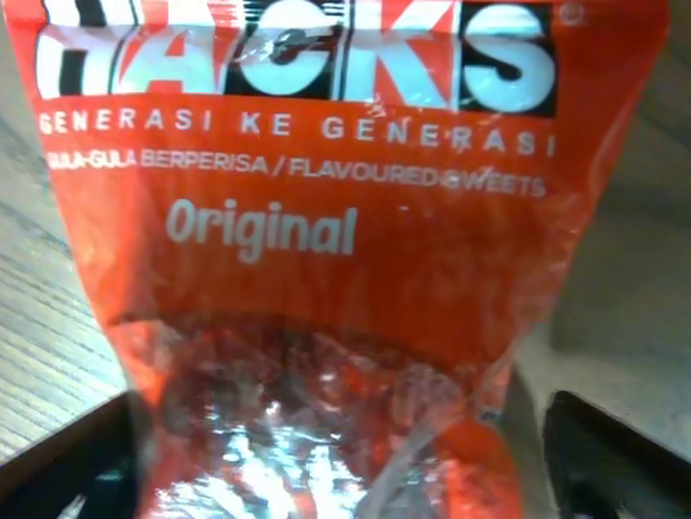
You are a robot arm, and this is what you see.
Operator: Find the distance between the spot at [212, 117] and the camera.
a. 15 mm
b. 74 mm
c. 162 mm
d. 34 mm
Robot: b
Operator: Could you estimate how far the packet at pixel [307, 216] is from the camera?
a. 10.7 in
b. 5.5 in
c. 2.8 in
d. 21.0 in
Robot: c
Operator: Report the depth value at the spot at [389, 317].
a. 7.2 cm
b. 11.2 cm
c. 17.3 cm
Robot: a
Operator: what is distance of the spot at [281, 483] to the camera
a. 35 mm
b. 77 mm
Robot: b
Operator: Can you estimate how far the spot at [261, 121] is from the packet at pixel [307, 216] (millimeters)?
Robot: 17 mm
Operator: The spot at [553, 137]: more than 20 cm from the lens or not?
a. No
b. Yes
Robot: a
